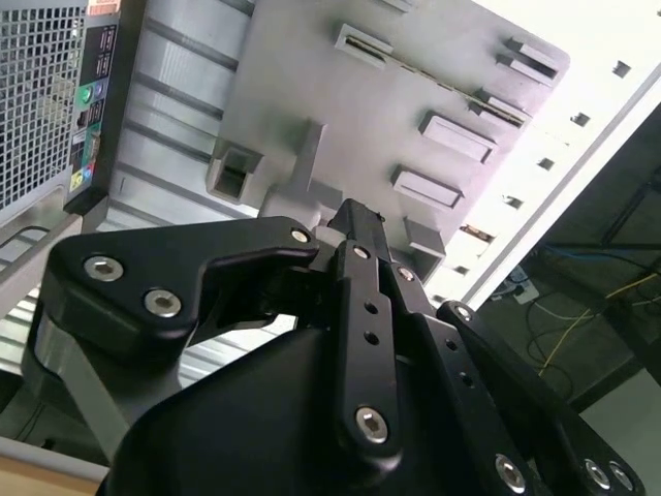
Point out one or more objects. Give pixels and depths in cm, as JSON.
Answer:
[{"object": "ram", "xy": [439, 82], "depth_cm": 29.3}]

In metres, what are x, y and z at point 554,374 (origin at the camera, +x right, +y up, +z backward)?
(0.914, -0.526, -1.646)

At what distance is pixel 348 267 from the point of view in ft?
0.377

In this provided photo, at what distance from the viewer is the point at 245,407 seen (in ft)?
0.217

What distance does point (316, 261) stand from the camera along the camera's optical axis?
121mm

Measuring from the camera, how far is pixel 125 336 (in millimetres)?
68

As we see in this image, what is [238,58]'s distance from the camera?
11.76 inches

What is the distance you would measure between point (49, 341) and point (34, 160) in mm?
228

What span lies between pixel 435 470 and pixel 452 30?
0.938 feet

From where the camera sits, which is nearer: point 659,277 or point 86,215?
point 86,215

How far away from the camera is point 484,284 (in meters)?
0.398

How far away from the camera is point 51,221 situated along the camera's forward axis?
0.297 meters

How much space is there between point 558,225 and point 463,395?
133.7cm

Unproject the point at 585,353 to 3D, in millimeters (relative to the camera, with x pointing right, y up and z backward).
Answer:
(996, -424, -1576)

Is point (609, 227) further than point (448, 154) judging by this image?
Yes

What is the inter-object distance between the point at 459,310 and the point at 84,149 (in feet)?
0.971

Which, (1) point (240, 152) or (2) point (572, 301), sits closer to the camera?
(1) point (240, 152)

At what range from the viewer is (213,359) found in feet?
1.543
